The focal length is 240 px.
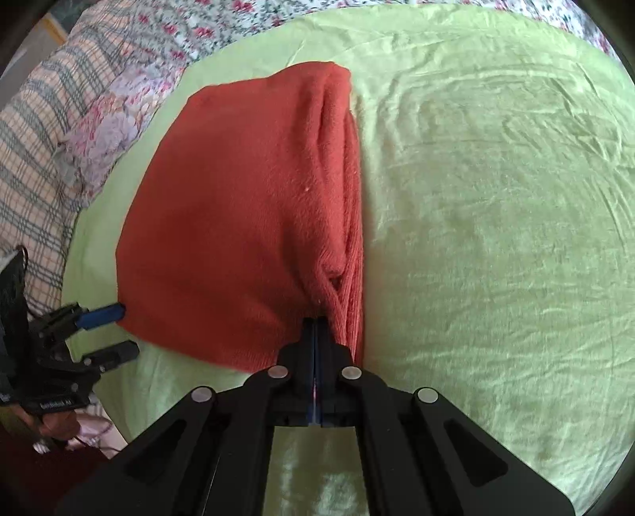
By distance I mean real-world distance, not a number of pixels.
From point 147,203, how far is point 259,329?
176mm

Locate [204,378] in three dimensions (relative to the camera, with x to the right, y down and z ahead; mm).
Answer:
(-73, 75, 138)

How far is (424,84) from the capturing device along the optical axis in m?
0.19

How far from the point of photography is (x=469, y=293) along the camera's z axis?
9.8 cm

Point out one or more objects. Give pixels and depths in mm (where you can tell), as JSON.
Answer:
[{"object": "plaid blanket", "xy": [35, 158]}, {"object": "garment", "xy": [237, 222], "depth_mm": 144}]

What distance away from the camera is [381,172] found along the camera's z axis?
161mm

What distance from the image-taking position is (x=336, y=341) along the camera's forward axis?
10.6cm

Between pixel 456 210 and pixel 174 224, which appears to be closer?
pixel 456 210

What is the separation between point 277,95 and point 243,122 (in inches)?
1.62

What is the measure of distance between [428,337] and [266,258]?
0.300 feet

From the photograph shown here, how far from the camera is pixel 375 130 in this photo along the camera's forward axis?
0.18m

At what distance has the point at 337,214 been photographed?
129 mm

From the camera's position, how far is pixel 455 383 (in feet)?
0.28

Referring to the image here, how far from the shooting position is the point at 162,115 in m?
0.41

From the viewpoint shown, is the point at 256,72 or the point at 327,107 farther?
the point at 256,72

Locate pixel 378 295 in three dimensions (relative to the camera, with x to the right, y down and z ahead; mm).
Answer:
(33, 16, 124)

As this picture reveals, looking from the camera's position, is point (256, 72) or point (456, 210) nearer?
point (456, 210)

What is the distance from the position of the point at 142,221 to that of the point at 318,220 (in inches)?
6.91
